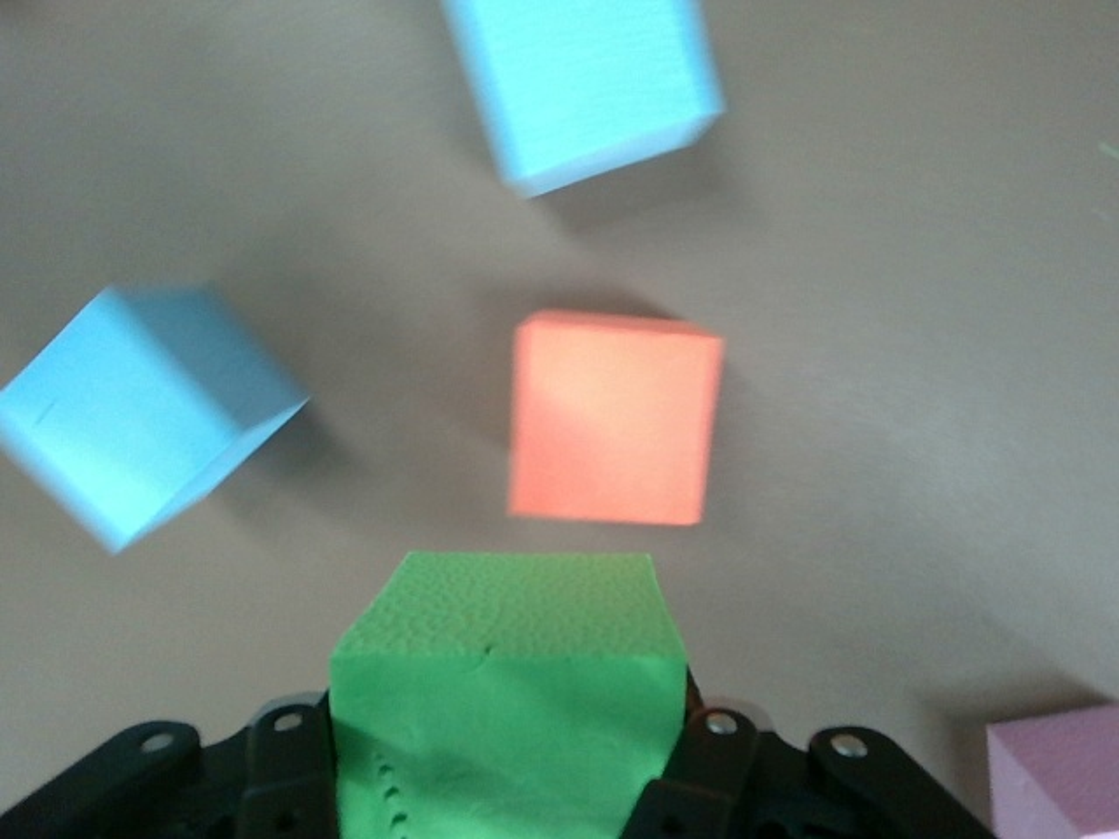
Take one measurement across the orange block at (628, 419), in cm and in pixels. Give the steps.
True size ≈ 6.3 cm
Opposite edges: (513, 412), (711, 424)
Size in pixels = √((711 − 513)² + (424 − 412)²) = 198 px
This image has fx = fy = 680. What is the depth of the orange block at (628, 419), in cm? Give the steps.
Distance from the camera = focal length × true size ÷ size in pixels = 680 × 6.3 ÷ 198 = 21.6 cm
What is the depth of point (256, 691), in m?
0.31
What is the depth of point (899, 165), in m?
0.25
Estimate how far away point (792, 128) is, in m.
0.24
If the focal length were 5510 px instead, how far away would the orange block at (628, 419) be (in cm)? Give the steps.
Distance from the camera = focal length × true size ÷ size in pixels = 5510 × 6.3 ÷ 198 = 175.3 cm
